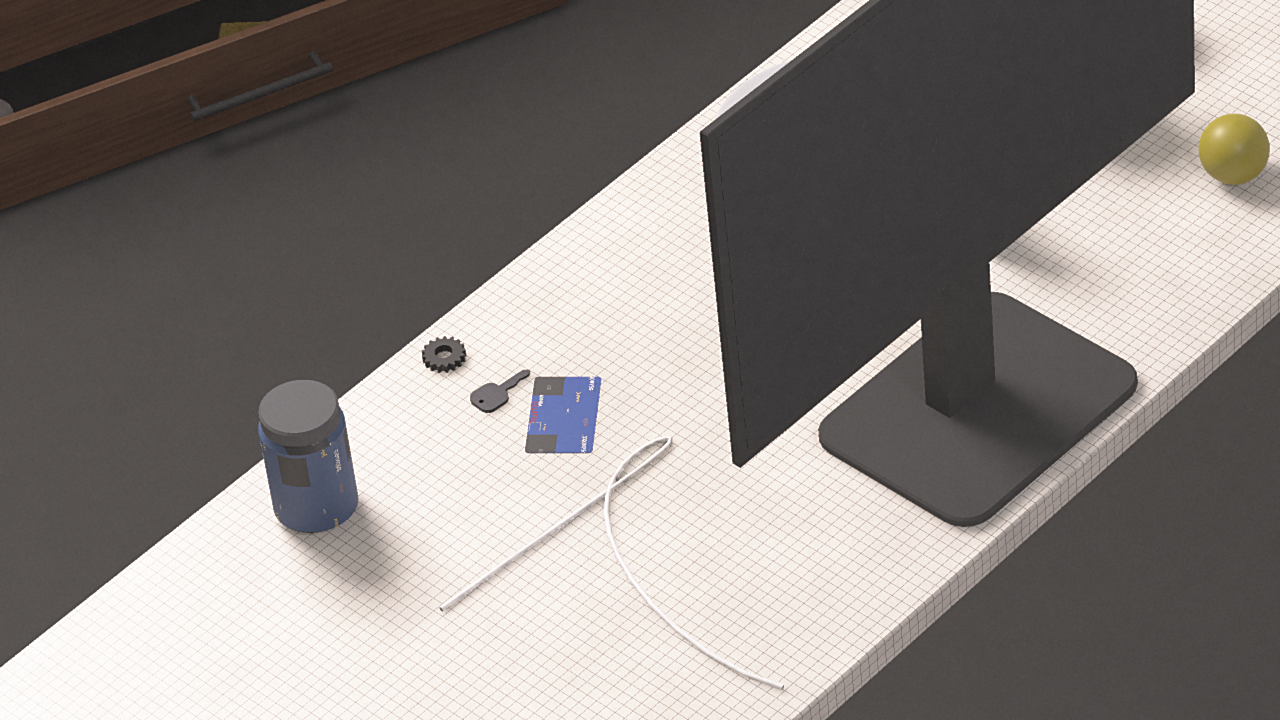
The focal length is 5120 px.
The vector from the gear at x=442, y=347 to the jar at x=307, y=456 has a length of 0.24 meters.
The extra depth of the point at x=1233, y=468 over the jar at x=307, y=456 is 1.28 meters.
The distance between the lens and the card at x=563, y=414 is 4.07 meters.
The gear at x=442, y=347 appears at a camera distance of 4.13 meters.
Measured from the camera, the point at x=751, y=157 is 3.62 meters away.
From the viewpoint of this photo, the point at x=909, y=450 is 3.99 meters away.
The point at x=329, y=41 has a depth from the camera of 5.70 meters.
